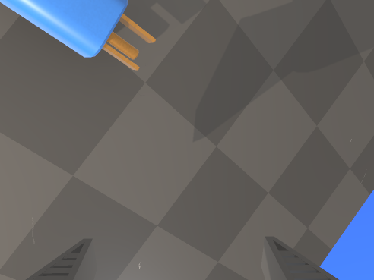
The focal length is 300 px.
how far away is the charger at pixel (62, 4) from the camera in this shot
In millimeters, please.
96mm.
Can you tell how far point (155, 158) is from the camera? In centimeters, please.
15.7cm.
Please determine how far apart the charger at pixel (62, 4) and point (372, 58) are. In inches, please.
8.1in.
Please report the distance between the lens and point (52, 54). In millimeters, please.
124mm.
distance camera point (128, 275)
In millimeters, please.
166mm.
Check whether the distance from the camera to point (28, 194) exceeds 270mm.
No.
